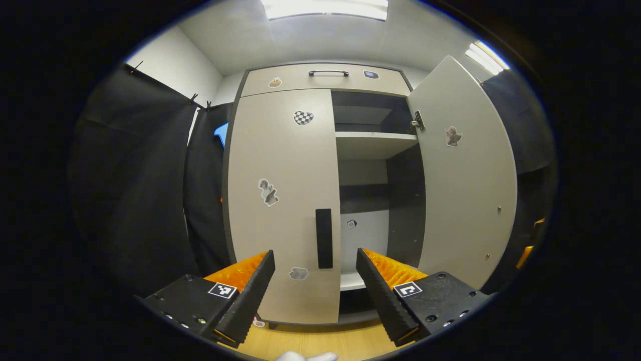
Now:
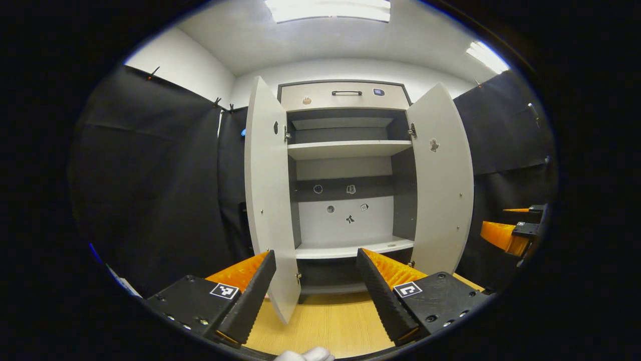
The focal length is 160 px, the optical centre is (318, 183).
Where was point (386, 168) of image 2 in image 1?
[380, 175]
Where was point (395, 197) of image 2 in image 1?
[391, 211]
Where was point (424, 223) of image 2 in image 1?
[433, 243]
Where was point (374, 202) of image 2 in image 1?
[364, 218]
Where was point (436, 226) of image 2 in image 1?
[451, 249]
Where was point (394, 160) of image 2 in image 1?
[390, 165]
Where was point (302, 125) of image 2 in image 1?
hidden
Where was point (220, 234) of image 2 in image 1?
[191, 245]
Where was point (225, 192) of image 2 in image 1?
[194, 199]
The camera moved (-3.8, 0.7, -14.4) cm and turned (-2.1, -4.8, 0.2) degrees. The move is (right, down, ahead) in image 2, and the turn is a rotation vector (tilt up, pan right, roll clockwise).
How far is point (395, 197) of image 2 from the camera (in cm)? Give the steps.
In image 1: (391, 211)
Lens distortion: too large to triangulate
Estimated depth ≈ 66.9 cm
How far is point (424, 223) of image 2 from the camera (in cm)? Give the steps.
In image 1: (433, 243)
Lens distortion: too large to triangulate
Estimated depth ≈ 40.4 cm
